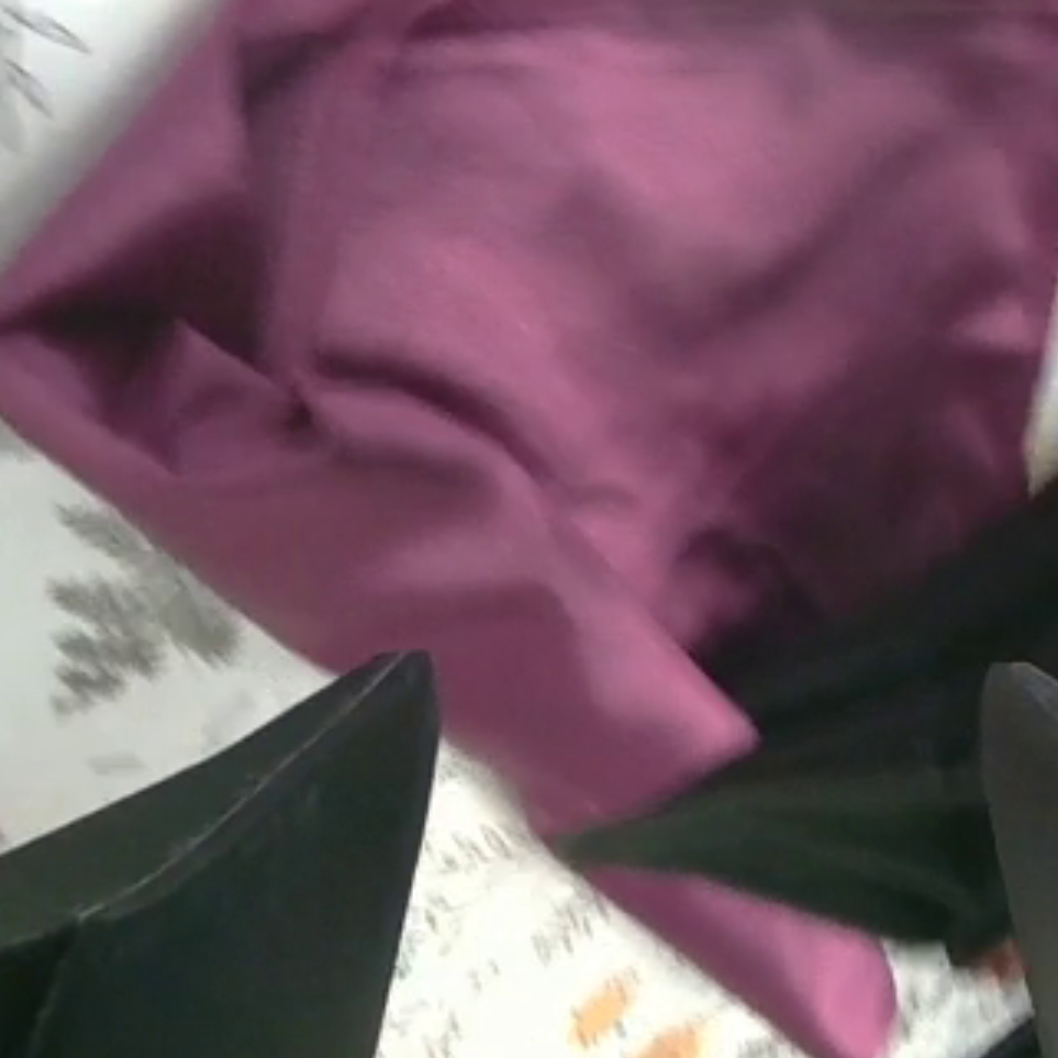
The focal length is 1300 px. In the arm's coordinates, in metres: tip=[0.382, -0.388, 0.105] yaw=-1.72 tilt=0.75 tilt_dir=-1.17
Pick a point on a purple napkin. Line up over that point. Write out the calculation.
Purple napkin: at (561, 327)
Going straight down, the gripper lands at: (500, 527)
Gap right in the image ≈ 0.031 m
Gap up in the image ≈ 0.013 m
Image right, in the arm's axes = (cos(yaw), sin(yaw)) = (cos(-1.72), sin(-1.72)) = (-0.149, -0.989)
Image up, in the arm's axes = (-sin(yaw), cos(yaw)) = (0.989, -0.149)
Move = gap right · image right + gap up · image up = 0.031 · (-0.149, -0.989) + 0.013 · (0.989, -0.149) = (0.008, -0.033) m
Goal = tip + move = (0.382, -0.388) + (0.008, -0.033) = (0.390, -0.421) m
Length of the move = √(0.008² + (-0.033)²) = 0.034 m
Lined up before the move (within 0.02 m)? 0.034 ≥ 0.02, so no
